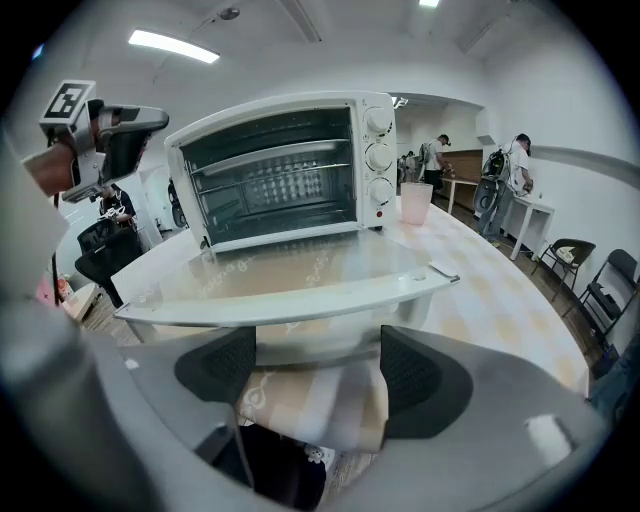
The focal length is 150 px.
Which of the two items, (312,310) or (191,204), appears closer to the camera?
(312,310)

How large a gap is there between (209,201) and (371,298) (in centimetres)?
38.6

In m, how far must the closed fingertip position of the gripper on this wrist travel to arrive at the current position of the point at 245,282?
0.160

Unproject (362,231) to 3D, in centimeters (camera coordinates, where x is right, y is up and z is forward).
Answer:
(9.6, 4.9, 32.7)

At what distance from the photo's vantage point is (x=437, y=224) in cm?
33.5

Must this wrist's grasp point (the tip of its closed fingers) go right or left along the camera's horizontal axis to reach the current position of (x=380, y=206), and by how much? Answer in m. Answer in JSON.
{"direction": "right", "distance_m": 0.128}

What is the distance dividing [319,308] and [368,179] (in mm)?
263

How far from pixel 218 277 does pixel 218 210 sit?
0.190 meters

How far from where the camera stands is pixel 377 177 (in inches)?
9.83

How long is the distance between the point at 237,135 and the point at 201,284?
0.298 m

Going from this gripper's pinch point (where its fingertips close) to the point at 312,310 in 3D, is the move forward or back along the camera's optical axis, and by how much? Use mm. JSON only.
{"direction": "back", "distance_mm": 44}

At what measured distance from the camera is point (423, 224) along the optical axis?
34.3 centimetres

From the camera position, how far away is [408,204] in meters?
0.330

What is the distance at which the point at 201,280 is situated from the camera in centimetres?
24.2

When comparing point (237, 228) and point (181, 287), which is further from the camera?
point (237, 228)

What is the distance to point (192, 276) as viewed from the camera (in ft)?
0.849

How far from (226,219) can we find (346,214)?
0.321 m

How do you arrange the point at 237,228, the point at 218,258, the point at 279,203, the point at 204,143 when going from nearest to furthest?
the point at 204,143
the point at 218,258
the point at 237,228
the point at 279,203

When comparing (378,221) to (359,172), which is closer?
(359,172)

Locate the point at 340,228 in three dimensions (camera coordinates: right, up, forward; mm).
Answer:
(42, 50, 296)

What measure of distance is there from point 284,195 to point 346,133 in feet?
1.012

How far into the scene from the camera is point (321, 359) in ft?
0.290

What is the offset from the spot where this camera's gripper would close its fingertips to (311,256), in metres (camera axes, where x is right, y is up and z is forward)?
(-0.007, 0.047, 0.156)

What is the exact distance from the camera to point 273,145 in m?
0.301

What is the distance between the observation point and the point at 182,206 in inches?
9.32

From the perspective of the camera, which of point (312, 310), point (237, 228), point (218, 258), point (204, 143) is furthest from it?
point (237, 228)

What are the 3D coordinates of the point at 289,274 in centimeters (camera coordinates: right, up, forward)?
(-4.6, -3.3, 22.7)
